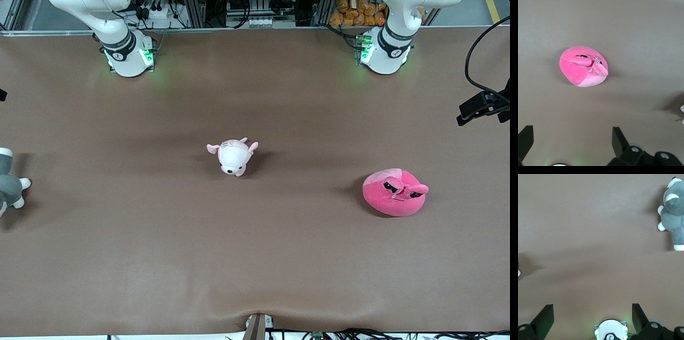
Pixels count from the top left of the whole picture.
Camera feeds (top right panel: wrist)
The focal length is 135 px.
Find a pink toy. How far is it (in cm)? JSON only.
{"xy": [583, 66], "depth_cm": 43.0}
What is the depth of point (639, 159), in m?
0.09
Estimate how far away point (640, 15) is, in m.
0.53
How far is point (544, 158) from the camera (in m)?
0.67
